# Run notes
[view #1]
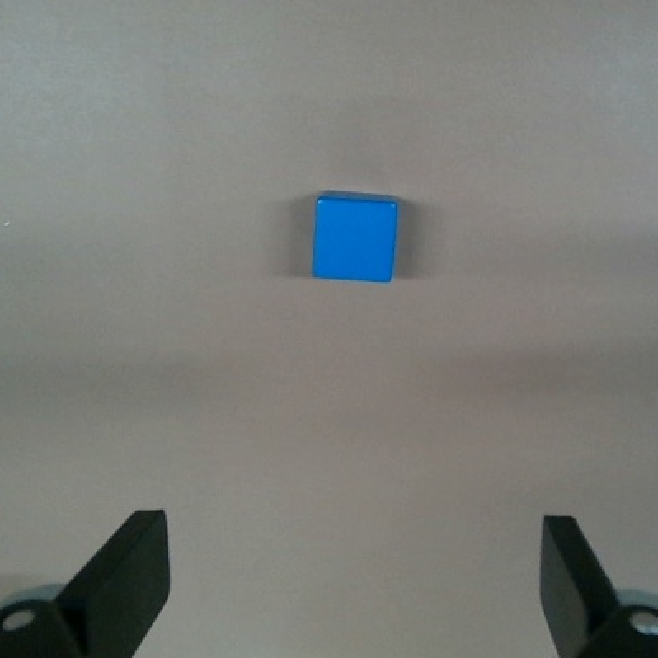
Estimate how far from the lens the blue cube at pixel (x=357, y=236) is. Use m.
It's about 0.388 m away.

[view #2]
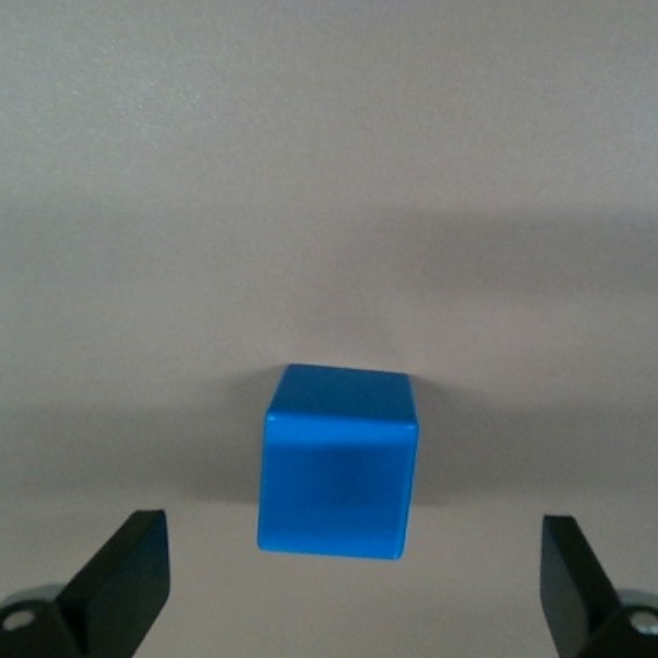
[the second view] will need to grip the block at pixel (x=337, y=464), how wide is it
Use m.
About 0.049 m.

